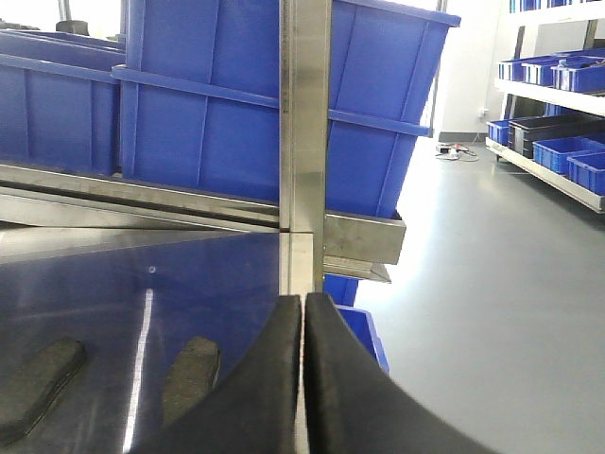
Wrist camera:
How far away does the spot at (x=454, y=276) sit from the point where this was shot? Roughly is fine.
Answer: 2351 millimetres
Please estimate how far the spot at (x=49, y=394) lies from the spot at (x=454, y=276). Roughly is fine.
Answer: 2223 millimetres
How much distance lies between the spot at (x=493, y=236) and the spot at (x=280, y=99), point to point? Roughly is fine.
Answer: 2537 millimetres
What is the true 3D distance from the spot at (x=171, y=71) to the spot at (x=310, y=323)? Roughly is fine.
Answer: 645 millimetres
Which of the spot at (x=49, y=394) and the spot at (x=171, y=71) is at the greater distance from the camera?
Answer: the spot at (x=171, y=71)
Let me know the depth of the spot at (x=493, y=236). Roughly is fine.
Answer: 2843 millimetres
